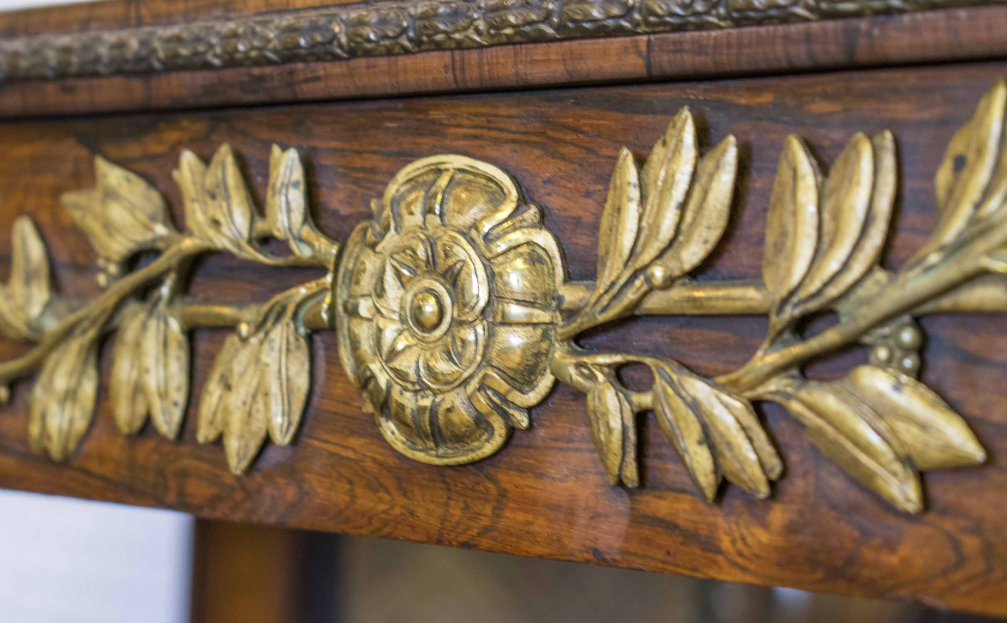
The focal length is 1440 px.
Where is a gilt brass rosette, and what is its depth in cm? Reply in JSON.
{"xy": [449, 310], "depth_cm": 30.5}
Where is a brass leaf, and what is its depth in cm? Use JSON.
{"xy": [870, 229], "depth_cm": 26.7}
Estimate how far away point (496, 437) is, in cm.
30.6
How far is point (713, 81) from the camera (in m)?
0.287
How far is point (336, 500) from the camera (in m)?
0.330
